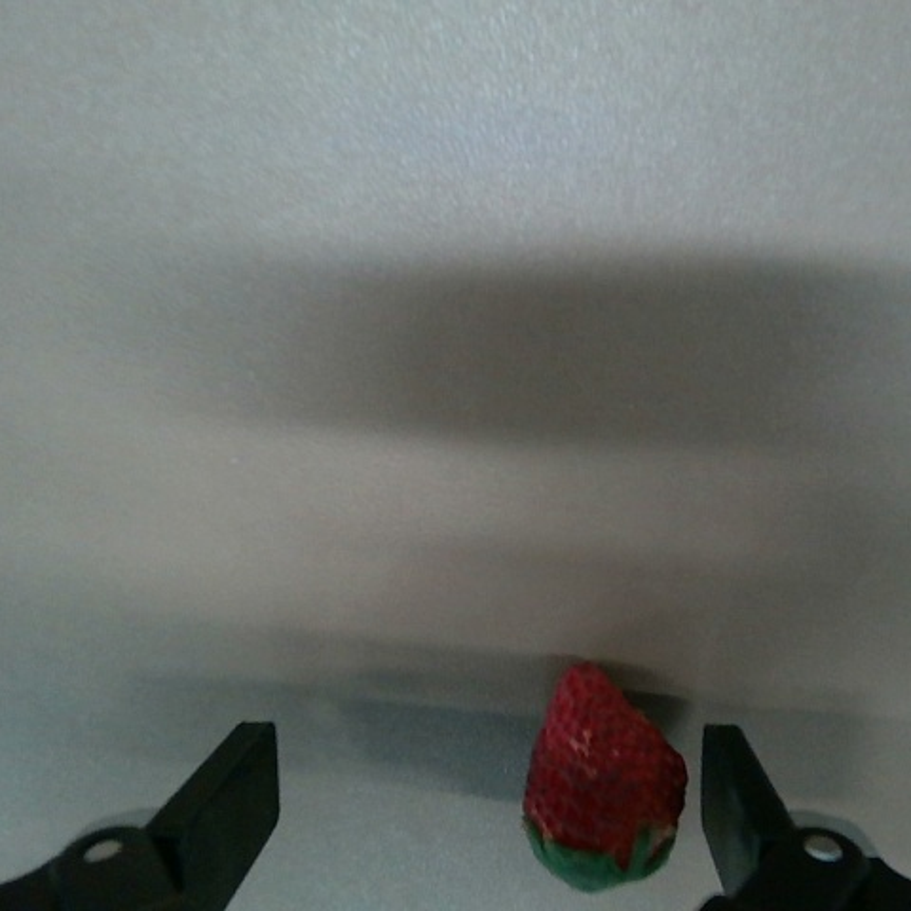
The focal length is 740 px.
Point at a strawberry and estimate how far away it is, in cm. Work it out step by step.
Location: (604, 779)
Edge pixels: (532, 761), (682, 803)
Span in pixels = sqrt((682 - 532)**2 + (803 - 761)**2) = 156 px
Physical span ~ 2.8 cm
Distance from the camera = focal length * physical span / span in pixels = 740 * 2.8 / 156 = 13.3 cm
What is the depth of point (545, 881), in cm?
16.5
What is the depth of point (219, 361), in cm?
13.0
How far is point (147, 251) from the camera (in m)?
0.124
